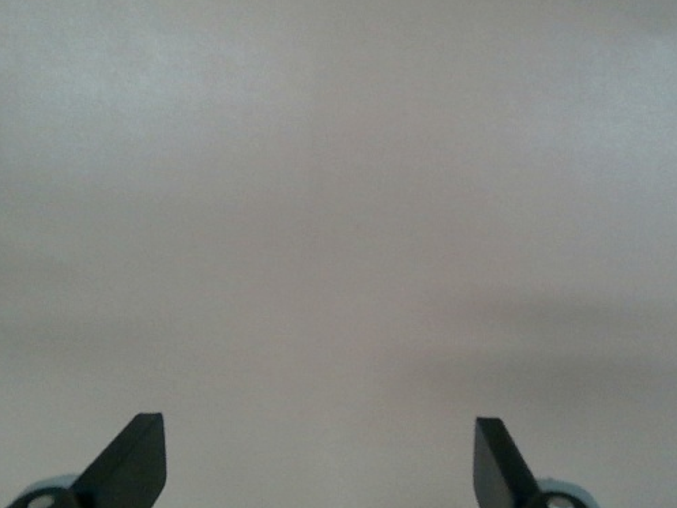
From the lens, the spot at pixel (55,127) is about 57.2 cm away.
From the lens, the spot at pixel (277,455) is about 63.0 cm away.
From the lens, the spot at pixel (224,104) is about 56.2 cm away.
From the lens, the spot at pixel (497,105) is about 55.4 cm away.
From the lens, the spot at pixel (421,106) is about 55.7 cm away.
